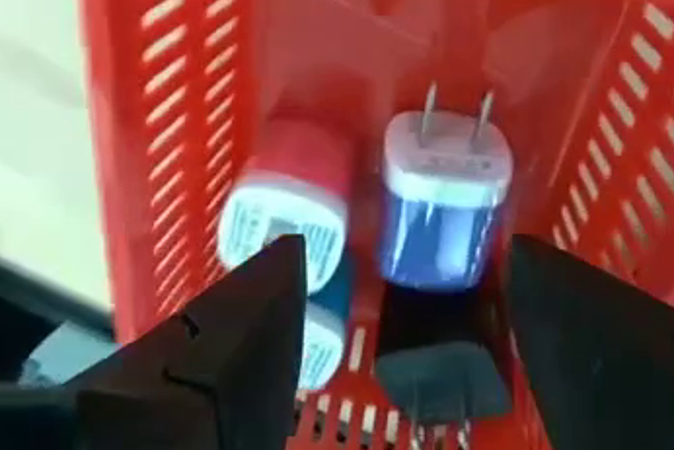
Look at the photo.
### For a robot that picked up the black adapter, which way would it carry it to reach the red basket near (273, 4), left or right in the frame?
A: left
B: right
A

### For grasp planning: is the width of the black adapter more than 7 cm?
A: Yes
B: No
B

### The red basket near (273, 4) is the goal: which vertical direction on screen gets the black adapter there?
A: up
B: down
A

